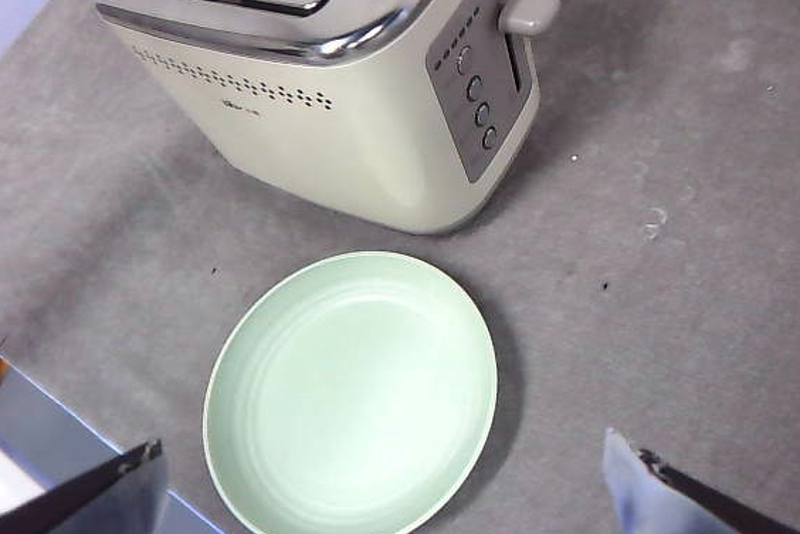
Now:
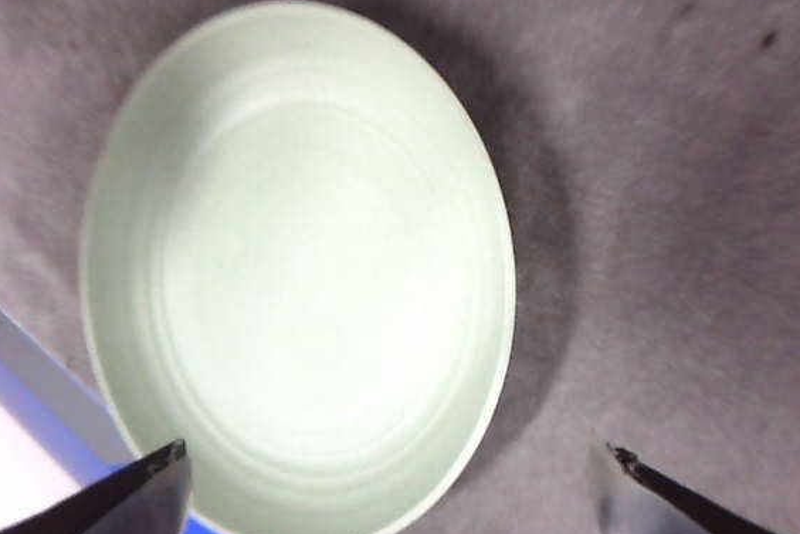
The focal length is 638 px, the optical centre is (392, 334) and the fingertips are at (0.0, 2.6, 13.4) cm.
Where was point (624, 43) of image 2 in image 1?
[542, 285]
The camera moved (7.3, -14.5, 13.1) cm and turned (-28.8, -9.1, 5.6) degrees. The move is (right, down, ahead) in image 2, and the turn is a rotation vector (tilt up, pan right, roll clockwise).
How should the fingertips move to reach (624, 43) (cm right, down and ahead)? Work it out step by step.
In image 1: (542, 285)
Lens distortion: small
Without the rotation = (542, 285) rotated by (28.8, 9.1, -5.6) degrees = (674, -125)
Disparity in y = -125 - 43 = -168 px
Pixels from centre = -125 - 334 = -459 px
Depth = (focal length · move down - pixels from centre · move ahead) / disparity = (638 · (-14.5) - (-459) · 13.1) / (-168) = (-9251 - (-6012.9)) / (-168) = -3238.1 / (-168) = 19.3 cm
Right of the camera = (x - centre x) · depth / focal length = (624 - 392) · 19.3 / 638 = 7.0 cm
Down from the camera = (y - centre y) · depth / focal length = (43 - 334) · 19.3 / 638 = -8.8 cm
Offset = (right, down, depth) - fingertips = (7.0, -8.8, 19.3) - (0.0, 2.6, 13.4) = (7.0, -11.4, 5.9) cm
If I closed now, would that point be between the fingertips? no
